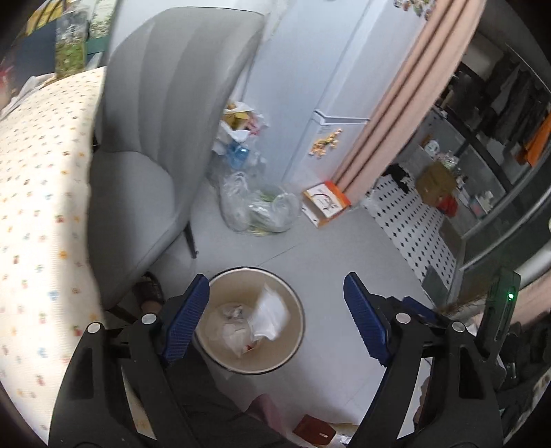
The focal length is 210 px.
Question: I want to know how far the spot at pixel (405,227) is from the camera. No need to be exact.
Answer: 155 cm

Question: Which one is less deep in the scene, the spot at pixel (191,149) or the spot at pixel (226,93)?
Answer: the spot at pixel (226,93)

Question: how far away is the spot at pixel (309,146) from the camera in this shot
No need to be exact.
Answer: 86 cm

